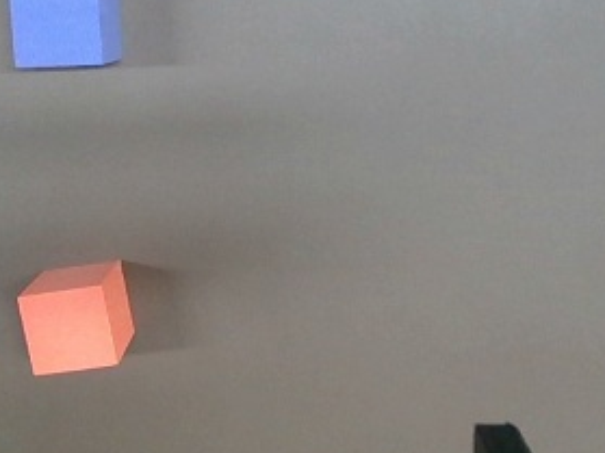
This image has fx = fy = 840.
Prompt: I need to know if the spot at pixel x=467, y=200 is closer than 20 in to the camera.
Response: nope

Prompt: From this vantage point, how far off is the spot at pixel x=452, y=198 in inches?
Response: approx. 25.0 in

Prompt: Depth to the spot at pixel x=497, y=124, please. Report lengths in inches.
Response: approx. 24.4 in

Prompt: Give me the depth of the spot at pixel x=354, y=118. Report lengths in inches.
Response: approx. 24.4 in

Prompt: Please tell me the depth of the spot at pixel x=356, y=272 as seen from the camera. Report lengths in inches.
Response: approx. 25.6 in

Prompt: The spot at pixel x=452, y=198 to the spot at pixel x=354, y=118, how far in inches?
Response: approx. 3.8 in

